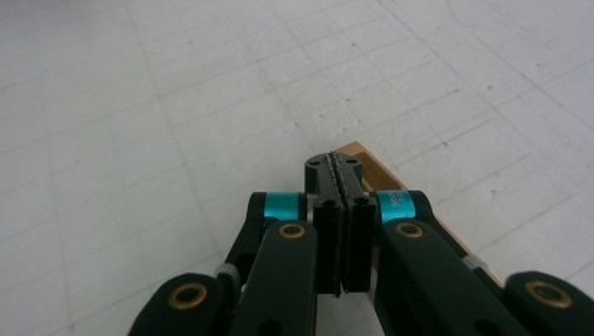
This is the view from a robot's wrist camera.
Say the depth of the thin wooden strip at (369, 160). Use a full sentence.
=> Judging by eye, the thin wooden strip at (369, 160) is 10.3 cm from the camera.
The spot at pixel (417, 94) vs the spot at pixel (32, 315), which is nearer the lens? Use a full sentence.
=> Measured from the camera, the closer of the spot at pixel (417, 94) and the spot at pixel (32, 315) is the spot at pixel (32, 315).
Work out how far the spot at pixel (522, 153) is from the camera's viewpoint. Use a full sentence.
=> From where the picture was taken, the spot at pixel (522, 153) is about 12.0 cm away.
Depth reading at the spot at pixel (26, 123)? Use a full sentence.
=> The spot at pixel (26, 123) is at a depth of 13.6 cm.
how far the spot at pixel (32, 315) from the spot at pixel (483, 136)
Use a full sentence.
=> The actual distance between the spot at pixel (32, 315) and the spot at pixel (483, 136) is close to 17.0 cm.
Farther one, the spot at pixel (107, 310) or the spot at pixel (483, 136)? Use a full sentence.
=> Of the spot at pixel (107, 310) and the spot at pixel (483, 136), the more remote from the camera is the spot at pixel (483, 136).
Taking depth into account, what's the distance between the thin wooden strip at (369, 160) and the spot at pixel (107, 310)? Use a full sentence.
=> The straight-line distance between the thin wooden strip at (369, 160) and the spot at pixel (107, 310) is 9.6 cm.
